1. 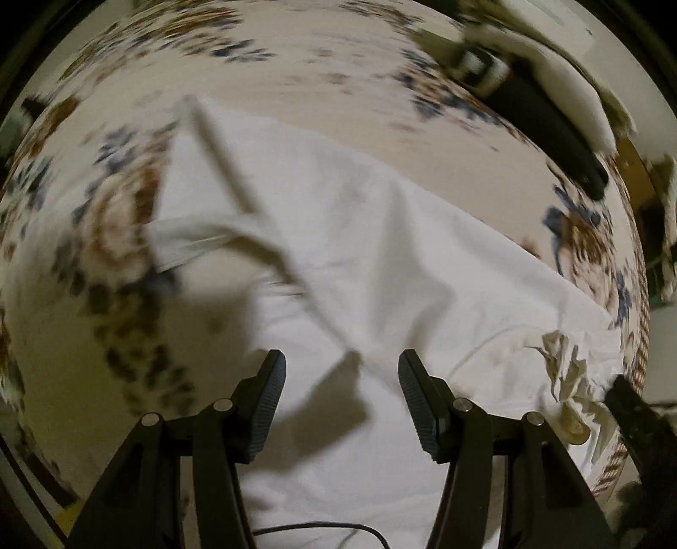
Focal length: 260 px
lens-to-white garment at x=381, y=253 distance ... 167 millimeters
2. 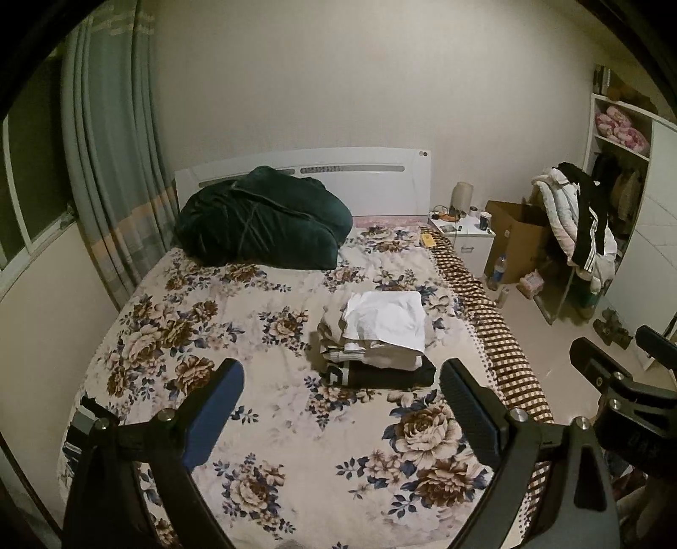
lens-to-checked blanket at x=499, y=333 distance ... 787 millimeters
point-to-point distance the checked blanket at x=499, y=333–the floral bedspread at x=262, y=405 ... 807 millimeters
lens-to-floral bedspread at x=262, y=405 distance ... 621 millimeters
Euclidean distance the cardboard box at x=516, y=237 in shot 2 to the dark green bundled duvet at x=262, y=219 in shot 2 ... 1632 millimeters
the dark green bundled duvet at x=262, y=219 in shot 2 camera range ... 1116 millimeters
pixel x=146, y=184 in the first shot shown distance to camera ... 144 millimeters
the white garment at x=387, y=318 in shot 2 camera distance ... 648 millimeters
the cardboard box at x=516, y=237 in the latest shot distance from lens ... 1490 millimeters
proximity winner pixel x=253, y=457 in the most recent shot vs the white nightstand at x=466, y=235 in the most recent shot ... Pixel x=253, y=457 in the most recent shot
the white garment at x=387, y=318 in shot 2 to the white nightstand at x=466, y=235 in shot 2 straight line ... 1194 millimeters
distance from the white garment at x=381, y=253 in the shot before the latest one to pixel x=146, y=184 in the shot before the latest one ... 184 millimeters
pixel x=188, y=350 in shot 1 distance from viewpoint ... 132 millimeters
